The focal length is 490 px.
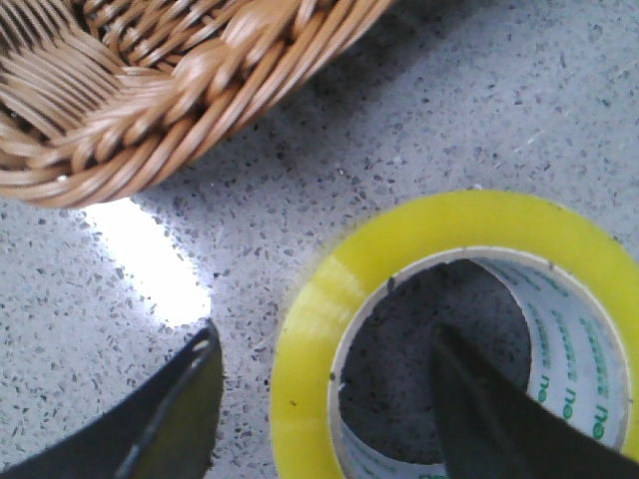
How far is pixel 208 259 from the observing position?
0.168 metres

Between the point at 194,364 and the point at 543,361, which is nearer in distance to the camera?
the point at 194,364

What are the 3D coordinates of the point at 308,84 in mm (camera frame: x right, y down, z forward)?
(-5, -51, 172)

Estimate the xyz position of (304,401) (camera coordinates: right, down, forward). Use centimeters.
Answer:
(-0.5, 4.3, 12.3)

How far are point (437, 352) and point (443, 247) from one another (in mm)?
30

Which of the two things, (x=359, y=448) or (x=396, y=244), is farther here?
(x=359, y=448)

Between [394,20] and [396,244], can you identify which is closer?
[396,244]

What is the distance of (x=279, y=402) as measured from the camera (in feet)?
0.403

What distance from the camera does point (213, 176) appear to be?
16.8 centimetres

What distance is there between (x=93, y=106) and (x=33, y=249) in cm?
6.5

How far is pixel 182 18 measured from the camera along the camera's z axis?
15.7 centimetres

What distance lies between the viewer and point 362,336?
0.172 m

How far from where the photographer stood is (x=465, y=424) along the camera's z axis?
0.091 m

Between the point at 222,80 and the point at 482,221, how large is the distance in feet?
0.243

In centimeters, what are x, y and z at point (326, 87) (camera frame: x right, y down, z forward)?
(0.1, -5.0, 17.3)

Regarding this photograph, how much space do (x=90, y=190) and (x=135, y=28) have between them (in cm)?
7.7

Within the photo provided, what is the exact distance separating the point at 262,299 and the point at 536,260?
88mm

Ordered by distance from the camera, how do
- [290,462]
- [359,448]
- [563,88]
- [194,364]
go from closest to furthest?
[194,364] → [290,462] → [359,448] → [563,88]

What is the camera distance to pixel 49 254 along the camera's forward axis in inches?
6.43

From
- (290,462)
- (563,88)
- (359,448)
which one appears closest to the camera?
(290,462)

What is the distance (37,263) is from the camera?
0.535 feet

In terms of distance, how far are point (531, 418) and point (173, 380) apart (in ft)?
0.200

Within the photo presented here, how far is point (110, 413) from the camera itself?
0.079 metres
